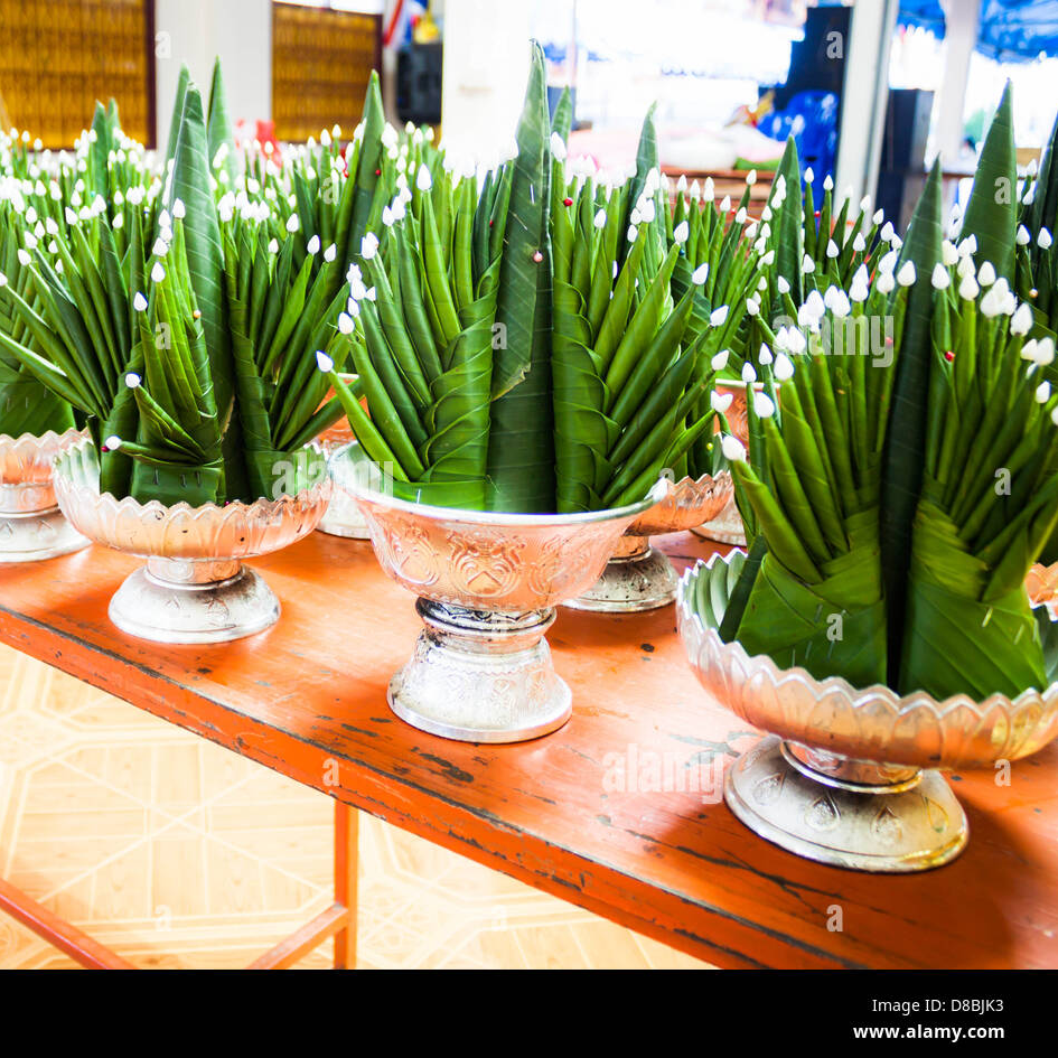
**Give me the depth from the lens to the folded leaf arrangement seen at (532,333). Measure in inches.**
33.8 inches

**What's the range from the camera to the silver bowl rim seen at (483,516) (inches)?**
32.3 inches

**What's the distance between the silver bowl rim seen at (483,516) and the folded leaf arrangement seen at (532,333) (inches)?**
4.8 inches

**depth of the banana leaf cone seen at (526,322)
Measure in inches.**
33.6 inches

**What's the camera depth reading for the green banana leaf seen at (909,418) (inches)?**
29.8 inches

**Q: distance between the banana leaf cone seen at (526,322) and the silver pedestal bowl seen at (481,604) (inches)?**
6.7 inches

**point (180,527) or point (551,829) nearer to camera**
Point (551,829)

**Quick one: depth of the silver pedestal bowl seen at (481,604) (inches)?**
34.1 inches

